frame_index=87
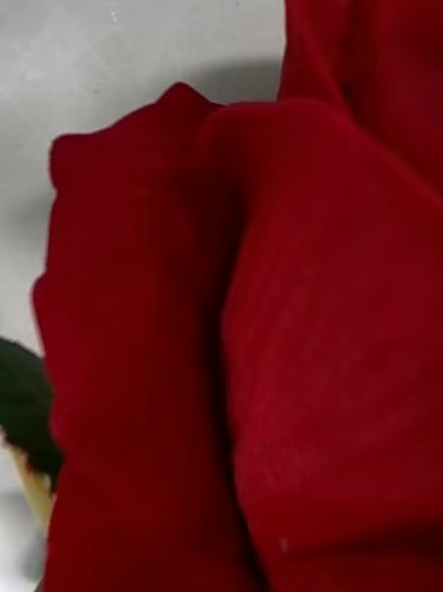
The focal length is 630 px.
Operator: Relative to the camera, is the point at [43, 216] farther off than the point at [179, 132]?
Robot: yes
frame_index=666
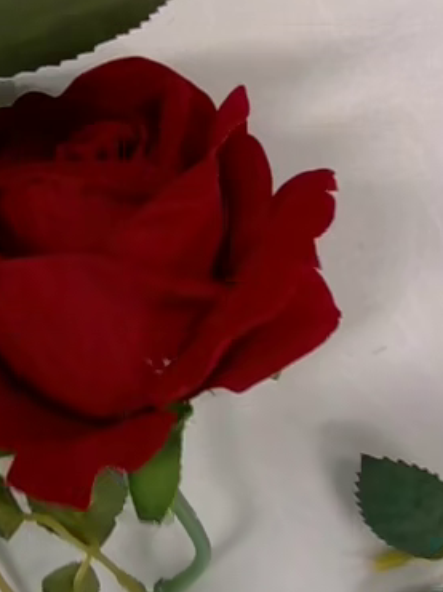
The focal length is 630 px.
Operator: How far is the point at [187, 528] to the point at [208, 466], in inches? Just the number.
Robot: 0.9
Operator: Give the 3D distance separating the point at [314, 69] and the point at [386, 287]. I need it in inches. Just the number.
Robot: 2.4
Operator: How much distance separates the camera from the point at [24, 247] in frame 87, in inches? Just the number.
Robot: 3.9
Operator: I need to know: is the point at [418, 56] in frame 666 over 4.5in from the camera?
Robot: yes
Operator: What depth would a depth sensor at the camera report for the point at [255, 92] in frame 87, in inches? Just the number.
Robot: 3.4
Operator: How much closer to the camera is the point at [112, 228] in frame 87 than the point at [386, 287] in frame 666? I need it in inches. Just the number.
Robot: 4.3
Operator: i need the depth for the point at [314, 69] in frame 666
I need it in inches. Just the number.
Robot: 5.9
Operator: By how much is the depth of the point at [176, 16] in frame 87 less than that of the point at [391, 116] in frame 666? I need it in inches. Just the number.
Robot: 2.8
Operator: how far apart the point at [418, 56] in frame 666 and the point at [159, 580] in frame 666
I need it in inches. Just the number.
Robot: 6.6
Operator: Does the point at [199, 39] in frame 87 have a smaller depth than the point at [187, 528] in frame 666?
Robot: yes
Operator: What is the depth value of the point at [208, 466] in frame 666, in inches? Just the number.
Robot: 7.4
